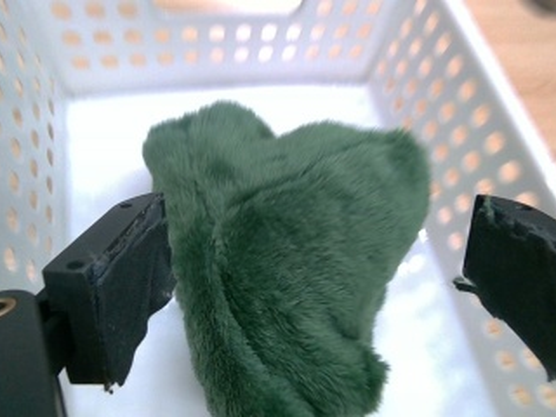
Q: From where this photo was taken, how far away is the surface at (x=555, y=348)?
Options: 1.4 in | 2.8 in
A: 2.8 in
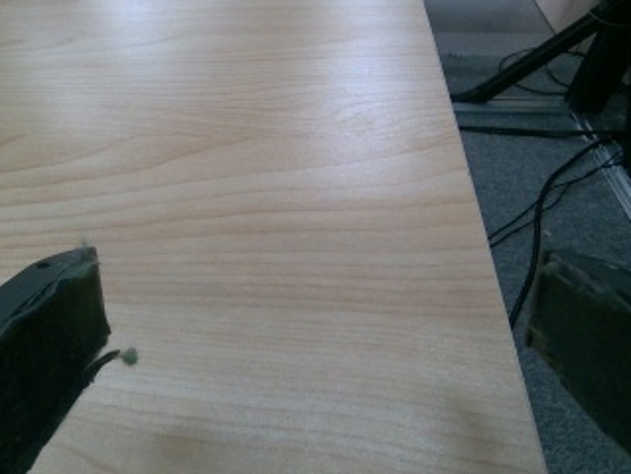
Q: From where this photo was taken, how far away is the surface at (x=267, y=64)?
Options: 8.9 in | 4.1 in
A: 8.9 in
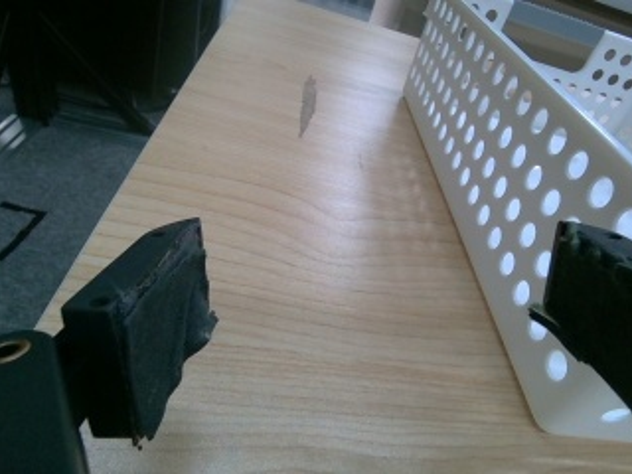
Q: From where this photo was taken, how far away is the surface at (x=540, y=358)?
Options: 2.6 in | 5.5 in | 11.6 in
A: 5.5 in
